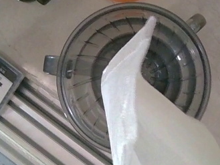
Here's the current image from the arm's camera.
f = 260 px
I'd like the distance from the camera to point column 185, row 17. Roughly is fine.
approx. 13 inches
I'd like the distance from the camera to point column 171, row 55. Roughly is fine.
approx. 7 inches
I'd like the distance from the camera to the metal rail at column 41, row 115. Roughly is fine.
approx. 15 inches
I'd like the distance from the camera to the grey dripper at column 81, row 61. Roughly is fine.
approx. 8 inches
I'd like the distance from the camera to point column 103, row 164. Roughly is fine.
approx. 15 inches
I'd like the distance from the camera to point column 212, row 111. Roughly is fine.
approx. 13 inches
